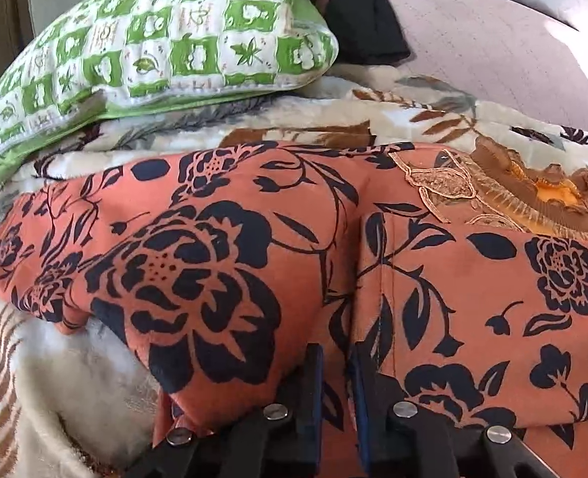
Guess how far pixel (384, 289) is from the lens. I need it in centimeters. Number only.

13.6

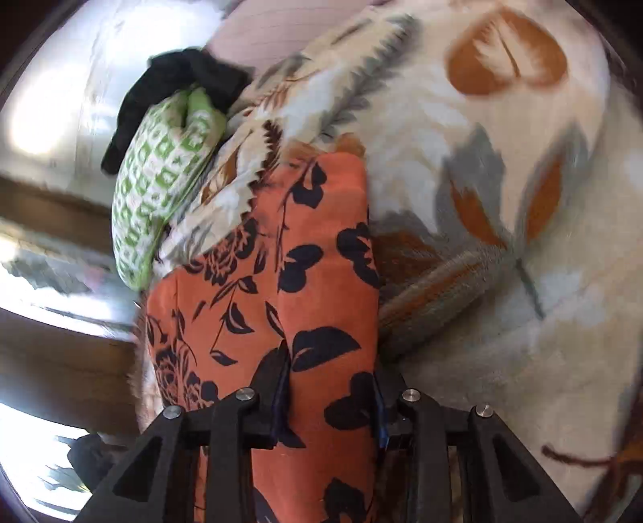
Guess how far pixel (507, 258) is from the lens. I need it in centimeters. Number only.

8.0

